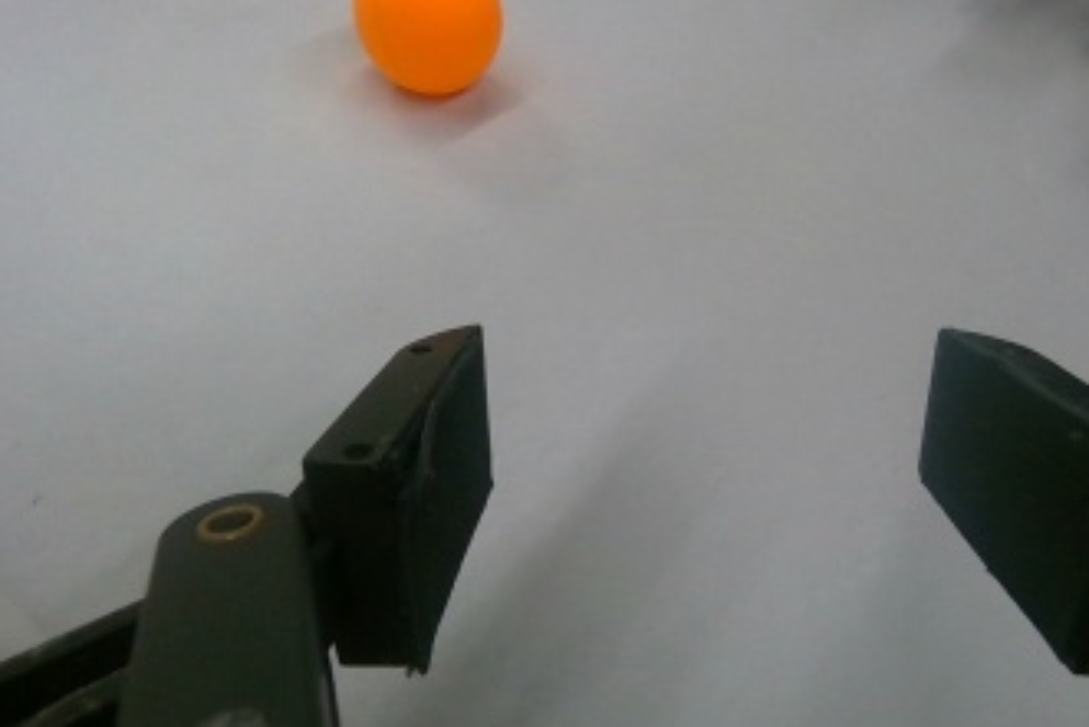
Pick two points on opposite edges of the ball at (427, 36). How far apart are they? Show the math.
True size: about 3.8 cm
Edges: (360, 36), (501, 36)
Size in the image = 501 - 360 = 141 px
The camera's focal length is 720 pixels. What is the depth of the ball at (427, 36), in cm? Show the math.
Distance from the camera = focal length * true size / size in the image = 720 * 3.8 / 141 = 19.4 cm
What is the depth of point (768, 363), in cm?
17.9
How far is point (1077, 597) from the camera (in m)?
0.074
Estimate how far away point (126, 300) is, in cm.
15.7
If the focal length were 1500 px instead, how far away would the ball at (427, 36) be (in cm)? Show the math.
Distance from the camera = focal length * true size / size in the image = 1500 * 3.8 / 141 = 40.4 cm
